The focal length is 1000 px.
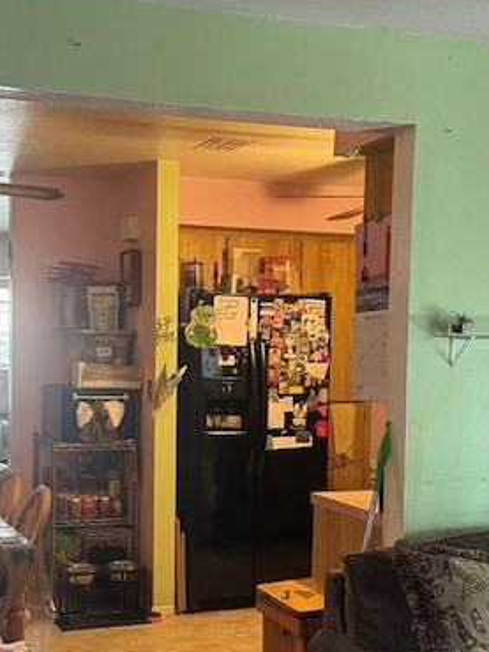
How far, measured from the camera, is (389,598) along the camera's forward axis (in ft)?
8.55

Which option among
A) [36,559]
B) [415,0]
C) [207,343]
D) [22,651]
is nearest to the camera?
[22,651]

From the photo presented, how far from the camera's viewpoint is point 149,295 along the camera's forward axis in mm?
5195

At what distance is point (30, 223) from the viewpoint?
579 centimetres

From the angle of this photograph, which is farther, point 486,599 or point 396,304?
point 396,304

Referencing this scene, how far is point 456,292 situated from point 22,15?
1516 millimetres

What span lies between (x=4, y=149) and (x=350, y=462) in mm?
2498

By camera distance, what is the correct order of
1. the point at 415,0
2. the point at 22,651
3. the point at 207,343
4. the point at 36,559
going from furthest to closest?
1. the point at 207,343
2. the point at 36,559
3. the point at 415,0
4. the point at 22,651

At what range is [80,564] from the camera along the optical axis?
16.5ft

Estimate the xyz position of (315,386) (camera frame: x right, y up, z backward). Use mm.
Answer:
(381, -332, -5427)

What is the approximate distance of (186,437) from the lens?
205 inches

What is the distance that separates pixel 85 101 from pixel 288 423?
2.93 m

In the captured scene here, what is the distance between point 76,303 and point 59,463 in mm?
893

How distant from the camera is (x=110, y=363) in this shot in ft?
17.5

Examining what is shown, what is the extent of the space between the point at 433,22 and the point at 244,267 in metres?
2.74

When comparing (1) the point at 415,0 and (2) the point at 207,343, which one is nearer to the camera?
(1) the point at 415,0

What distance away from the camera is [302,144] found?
180 inches

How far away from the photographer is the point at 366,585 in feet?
8.71

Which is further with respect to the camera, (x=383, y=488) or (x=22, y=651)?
(x=383, y=488)

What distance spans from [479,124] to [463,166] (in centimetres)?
14

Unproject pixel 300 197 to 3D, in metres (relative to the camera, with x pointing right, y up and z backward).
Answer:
(0.32, 0.73, -5.76)

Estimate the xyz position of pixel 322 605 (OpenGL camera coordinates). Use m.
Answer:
(0.24, -0.87, -3.05)

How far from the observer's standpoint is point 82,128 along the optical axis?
172 inches
